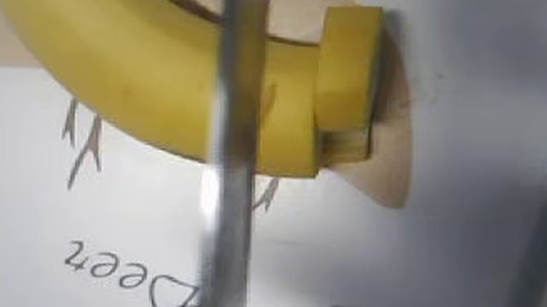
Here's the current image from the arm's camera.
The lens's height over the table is 9.4 inches.
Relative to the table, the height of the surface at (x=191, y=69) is 1.3 inches.
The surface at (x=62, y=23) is 1.3 inches above the table.
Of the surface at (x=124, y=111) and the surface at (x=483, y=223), the surface at (x=483, y=223) is lower.
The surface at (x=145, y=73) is 1.3 inches above the table.
